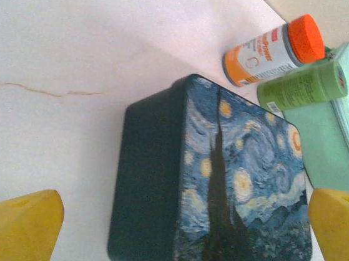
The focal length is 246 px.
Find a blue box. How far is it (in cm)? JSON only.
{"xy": [230, 174], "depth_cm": 14.5}
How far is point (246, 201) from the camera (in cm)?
15.0
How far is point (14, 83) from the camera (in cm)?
15.6
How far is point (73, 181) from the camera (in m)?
0.168
